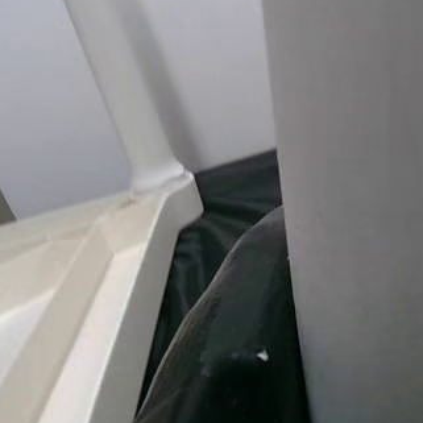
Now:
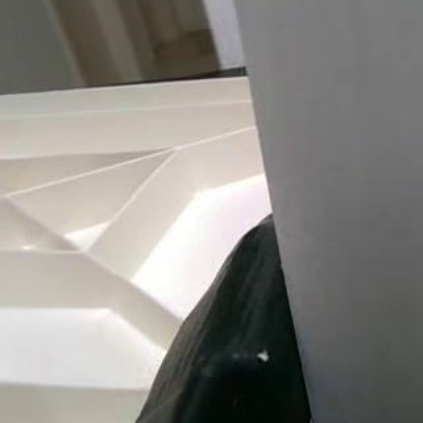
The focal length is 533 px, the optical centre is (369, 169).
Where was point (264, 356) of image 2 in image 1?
on the gripper
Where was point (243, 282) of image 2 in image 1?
on the gripper
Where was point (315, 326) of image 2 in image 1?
moved
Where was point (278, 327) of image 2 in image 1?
on the gripper
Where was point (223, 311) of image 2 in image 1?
on the gripper
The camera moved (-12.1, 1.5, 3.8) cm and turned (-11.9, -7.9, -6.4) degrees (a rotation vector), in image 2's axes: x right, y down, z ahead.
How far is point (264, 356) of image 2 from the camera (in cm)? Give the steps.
Same point in image 1: it moves with the camera, so can't triangulate
Depth: about 5.6 cm
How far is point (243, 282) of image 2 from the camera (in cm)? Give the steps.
Same point in image 1: it moves with the camera, so can't triangulate
Depth: about 6.4 cm
